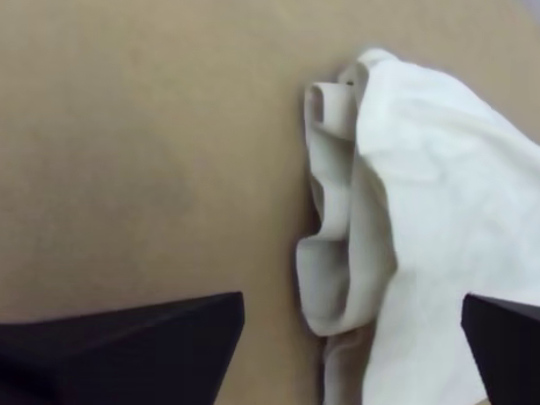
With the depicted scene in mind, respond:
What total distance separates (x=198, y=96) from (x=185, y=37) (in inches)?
0.99

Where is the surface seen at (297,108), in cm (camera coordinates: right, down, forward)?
(1.1, -4.1, 17.3)

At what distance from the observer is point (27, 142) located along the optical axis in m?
0.114

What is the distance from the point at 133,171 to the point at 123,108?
2.2 cm

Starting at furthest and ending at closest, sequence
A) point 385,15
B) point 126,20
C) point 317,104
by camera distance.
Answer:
1. point 385,15
2. point 317,104
3. point 126,20

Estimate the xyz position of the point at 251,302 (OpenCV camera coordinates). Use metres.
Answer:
(-0.008, 0.038, 0.150)

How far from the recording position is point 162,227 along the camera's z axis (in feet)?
0.447

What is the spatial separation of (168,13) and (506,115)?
0.925 ft

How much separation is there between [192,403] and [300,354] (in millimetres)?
83

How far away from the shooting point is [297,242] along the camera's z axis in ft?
0.540

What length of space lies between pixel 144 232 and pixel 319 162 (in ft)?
0.247

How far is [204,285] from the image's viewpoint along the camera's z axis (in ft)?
0.463

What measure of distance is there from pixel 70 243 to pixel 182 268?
0.040 m

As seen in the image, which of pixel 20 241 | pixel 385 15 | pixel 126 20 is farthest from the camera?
pixel 385 15

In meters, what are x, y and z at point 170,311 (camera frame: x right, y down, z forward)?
(-0.021, 0.022, 0.080)

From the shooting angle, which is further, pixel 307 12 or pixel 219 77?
pixel 307 12

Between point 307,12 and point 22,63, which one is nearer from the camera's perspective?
point 22,63

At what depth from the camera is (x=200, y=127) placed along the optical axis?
0.487 ft

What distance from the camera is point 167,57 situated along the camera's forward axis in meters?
0.144

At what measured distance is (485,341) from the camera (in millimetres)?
82

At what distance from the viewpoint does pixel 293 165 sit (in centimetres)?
16.9

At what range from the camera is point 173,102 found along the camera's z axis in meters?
0.144

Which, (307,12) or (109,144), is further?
(307,12)
